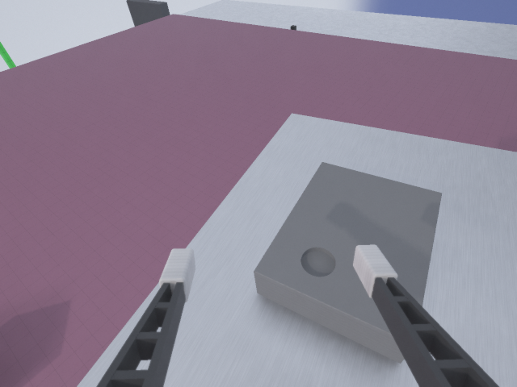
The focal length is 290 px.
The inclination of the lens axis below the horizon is 44°.
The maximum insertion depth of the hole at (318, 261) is 0.5 cm.
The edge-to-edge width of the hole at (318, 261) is 2.4 cm.
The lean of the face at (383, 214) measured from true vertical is 90°.
